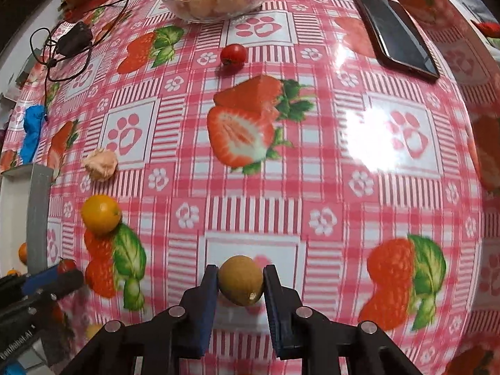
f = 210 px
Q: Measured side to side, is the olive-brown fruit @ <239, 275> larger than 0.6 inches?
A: Yep
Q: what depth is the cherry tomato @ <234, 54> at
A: About 13.7 centimeters
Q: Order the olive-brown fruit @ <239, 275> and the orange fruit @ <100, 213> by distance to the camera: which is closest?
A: The olive-brown fruit
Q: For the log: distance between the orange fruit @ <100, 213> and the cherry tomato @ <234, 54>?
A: About 16.5 centimeters
